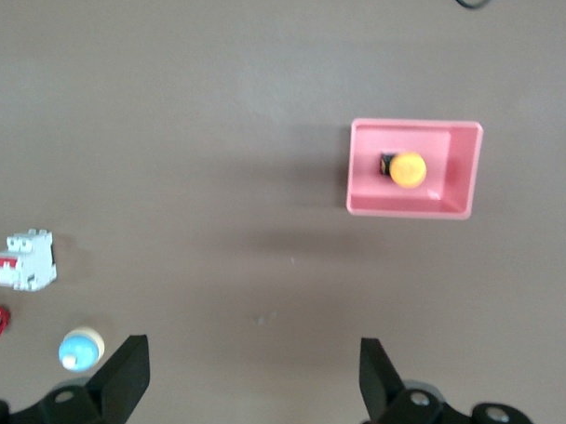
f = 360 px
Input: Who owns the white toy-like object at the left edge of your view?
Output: I can't tell who owns it from a photo.
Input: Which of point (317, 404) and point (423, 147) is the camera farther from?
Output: Point (317, 404).
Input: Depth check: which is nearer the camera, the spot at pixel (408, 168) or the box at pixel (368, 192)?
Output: The spot at pixel (408, 168).
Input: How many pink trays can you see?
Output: Just one
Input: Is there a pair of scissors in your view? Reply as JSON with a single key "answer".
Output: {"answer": "no"}
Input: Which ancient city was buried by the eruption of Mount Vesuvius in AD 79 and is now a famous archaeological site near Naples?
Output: Pompeii was buried by the eruption of Mount Vesuvius in AD 79.
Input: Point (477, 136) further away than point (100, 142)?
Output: No.
